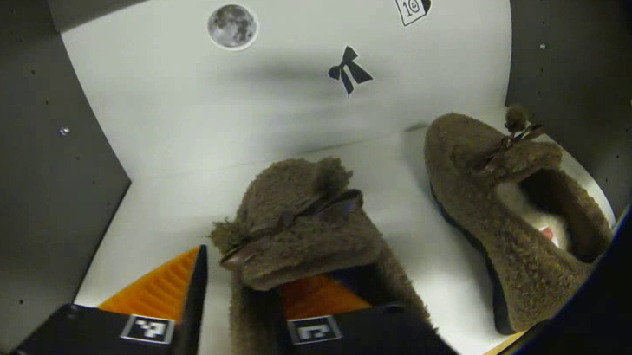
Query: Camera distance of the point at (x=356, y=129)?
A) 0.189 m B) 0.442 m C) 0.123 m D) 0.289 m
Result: D
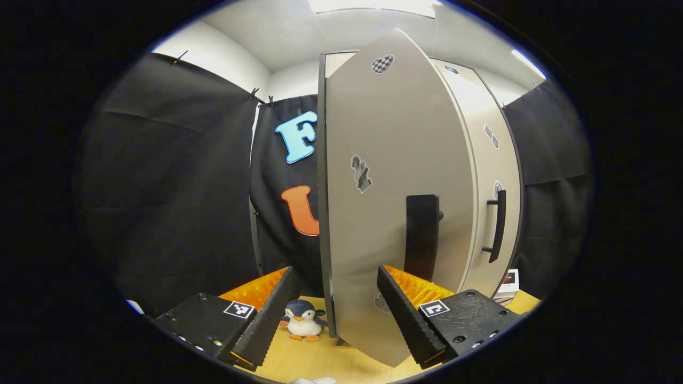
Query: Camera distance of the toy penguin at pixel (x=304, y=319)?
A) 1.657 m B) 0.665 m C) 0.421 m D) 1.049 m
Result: C
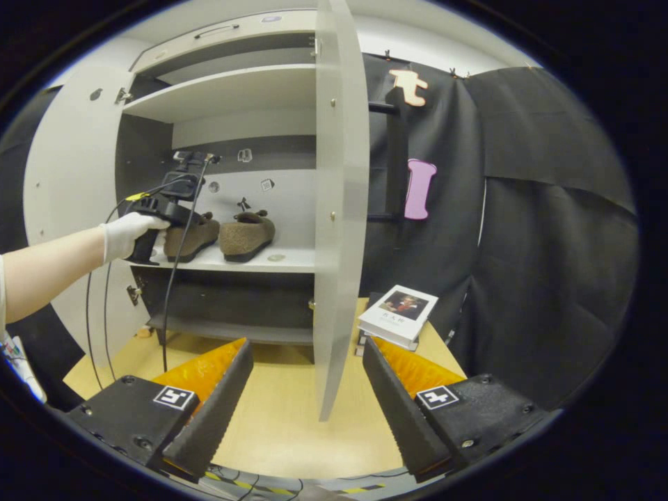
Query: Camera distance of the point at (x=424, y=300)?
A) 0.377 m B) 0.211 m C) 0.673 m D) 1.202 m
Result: C
